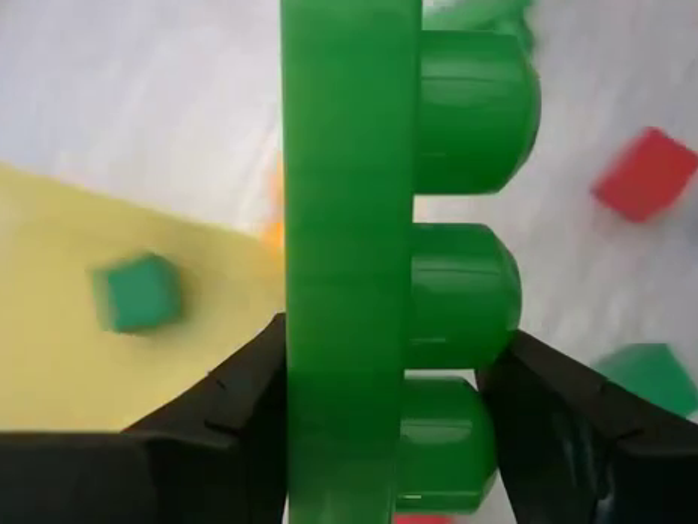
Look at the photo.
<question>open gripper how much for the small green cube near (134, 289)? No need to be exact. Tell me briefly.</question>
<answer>Around 40 mm across.</answer>
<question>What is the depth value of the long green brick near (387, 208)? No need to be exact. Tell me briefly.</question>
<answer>Approximately 69 mm.</answer>
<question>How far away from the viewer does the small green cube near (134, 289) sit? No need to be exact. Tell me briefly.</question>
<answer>That's 229 mm.</answer>
